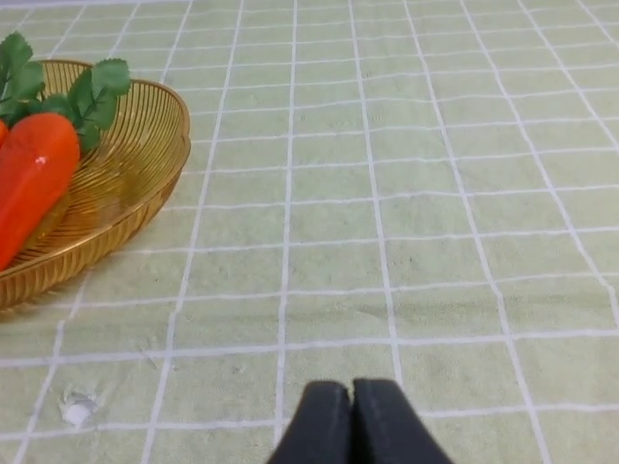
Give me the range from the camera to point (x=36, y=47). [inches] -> 25.8
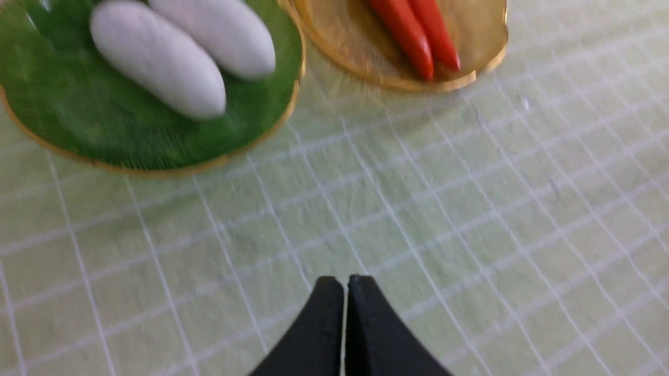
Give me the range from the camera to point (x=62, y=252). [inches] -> 13.4
